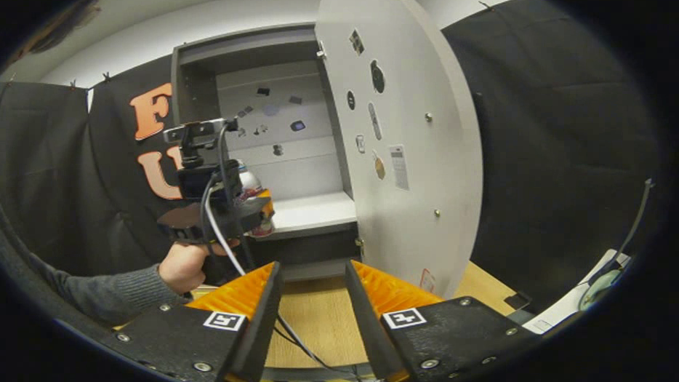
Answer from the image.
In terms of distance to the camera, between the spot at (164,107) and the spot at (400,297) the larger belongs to the spot at (164,107).
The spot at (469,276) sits 58.5 centimeters from the camera.
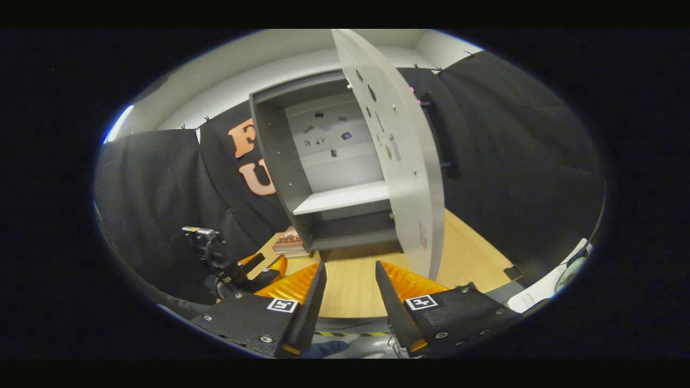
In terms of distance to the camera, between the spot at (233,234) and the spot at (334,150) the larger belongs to the spot at (233,234).
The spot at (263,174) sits 107.3 centimeters from the camera.
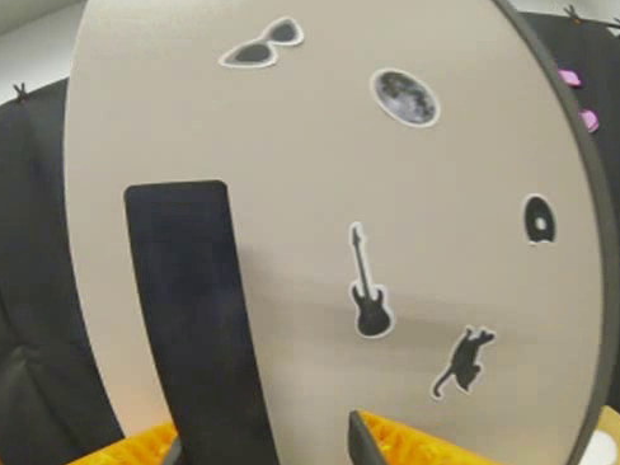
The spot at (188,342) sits 11.3 centimeters from the camera.
